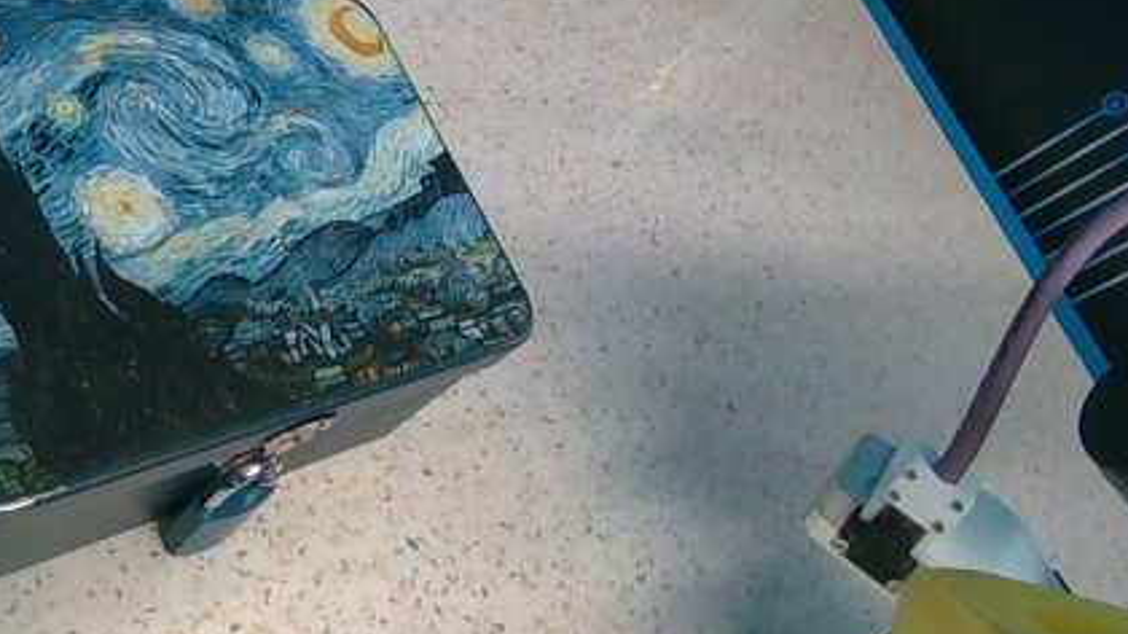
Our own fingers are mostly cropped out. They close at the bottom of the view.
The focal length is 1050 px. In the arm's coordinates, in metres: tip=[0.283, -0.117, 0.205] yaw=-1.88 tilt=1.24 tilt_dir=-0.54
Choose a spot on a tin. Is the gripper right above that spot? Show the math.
Tin: at (138, 210)
Spot straight below the gripper: below the image
Error right in the image ≈ -0.008 m
Error up in the image ≈ 0.129 m
Image right, in the arm's axes = (cos(yaw), sin(yaw)) = (cos(-1.88), sin(-1.88)) = (-0.304, -0.953)
Image up, in the arm's axes = (-sin(yaw), cos(yaw)) = (0.953, -0.304)
Move = error right × image right + error up × image up = -0.008 × (-0.304, -0.953) + 0.129 × (0.953, -0.304) = (0.125, -0.032) m
New position = tip + move = (0.283, -0.117) + (0.125, -0.032) = (0.408, -0.149) m
Length of the move = √(0.125² + (-0.032)²) = 0.129 m
Lined up (within 0.02 m)? 0.129 ≥ 0.02, so no
